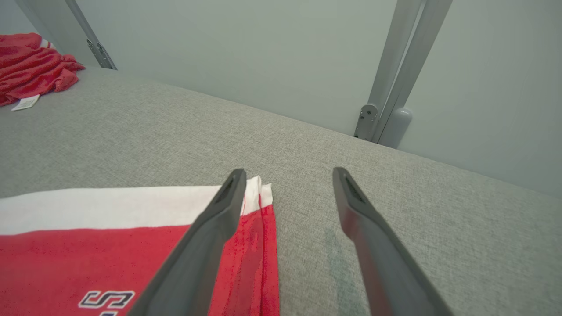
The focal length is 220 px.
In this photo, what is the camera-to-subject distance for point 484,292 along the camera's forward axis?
12.7cm

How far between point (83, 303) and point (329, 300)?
0.140 meters

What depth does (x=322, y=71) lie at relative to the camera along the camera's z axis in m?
0.467

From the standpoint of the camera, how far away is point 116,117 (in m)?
0.250

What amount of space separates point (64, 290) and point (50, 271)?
0.020 meters

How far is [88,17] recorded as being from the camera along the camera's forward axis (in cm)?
69.6

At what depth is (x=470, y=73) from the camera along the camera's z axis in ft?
1.165

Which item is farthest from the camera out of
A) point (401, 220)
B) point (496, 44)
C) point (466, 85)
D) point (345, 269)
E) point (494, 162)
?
point (494, 162)

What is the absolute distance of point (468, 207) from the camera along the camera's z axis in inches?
6.76

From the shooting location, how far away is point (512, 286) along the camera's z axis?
0.423 ft

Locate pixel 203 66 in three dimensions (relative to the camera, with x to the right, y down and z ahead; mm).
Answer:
(-220, -258, 612)

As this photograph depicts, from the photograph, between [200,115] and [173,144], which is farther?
[200,115]

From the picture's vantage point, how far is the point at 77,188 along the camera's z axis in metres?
0.179

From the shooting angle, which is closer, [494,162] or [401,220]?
[401,220]

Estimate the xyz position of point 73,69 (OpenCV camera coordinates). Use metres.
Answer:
(-0.355, -0.150, 0.354)

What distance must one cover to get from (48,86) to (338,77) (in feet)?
1.624

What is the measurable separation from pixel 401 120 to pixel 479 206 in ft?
1.084

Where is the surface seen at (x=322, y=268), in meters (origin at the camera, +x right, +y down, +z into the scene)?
(0.026, 0.071, 0.137)

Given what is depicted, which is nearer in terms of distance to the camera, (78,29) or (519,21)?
(519,21)

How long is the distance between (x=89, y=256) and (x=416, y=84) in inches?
20.22

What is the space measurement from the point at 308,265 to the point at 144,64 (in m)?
0.861

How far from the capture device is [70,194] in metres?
0.169

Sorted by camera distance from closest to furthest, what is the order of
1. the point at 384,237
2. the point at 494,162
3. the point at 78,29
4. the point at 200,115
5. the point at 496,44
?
the point at 384,237 < the point at 200,115 < the point at 496,44 < the point at 494,162 < the point at 78,29
